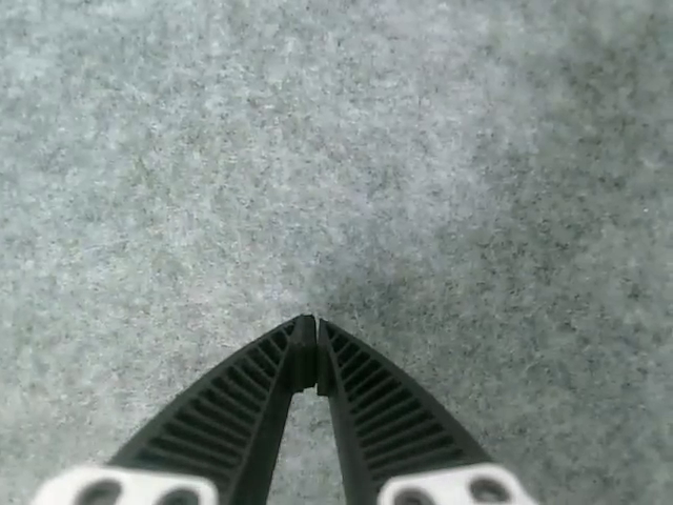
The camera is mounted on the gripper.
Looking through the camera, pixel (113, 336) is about 14.3 cm away.
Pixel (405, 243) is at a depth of 13.8 cm.
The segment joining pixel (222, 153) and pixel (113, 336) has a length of 6.4 cm.
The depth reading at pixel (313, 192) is 14.2 cm.
